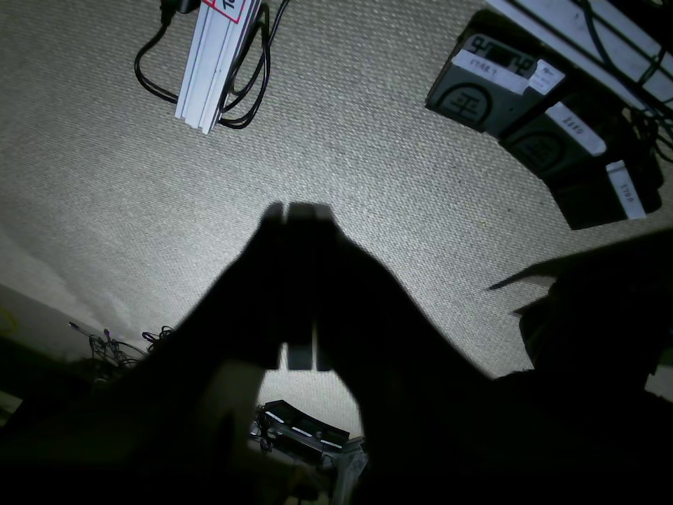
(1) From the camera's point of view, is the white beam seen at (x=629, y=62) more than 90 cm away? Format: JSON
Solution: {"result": false}
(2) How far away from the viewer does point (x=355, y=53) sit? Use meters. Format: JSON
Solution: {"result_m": 0.550}
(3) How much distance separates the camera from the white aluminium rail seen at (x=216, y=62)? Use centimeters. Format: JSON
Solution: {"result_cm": 55.1}
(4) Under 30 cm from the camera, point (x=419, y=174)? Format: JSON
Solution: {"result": false}
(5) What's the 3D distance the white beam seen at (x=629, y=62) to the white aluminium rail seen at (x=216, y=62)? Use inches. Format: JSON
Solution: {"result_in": 20.7}
